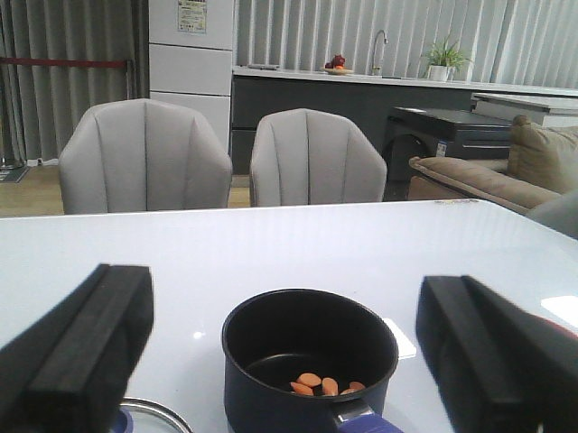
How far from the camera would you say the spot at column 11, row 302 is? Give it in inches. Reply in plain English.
Looking through the camera, the spot at column 11, row 302 is about 23.3 inches away.

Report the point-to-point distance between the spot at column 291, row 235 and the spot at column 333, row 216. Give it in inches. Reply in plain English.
The segment joining the spot at column 291, row 235 and the spot at column 333, row 216 has a length of 6.2 inches.

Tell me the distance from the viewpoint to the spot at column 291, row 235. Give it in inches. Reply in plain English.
Relative to the camera, the spot at column 291, row 235 sits at a depth of 34.4 inches.

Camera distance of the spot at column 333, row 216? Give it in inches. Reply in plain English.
From where the picture was taken, the spot at column 333, row 216 is about 39.2 inches away.

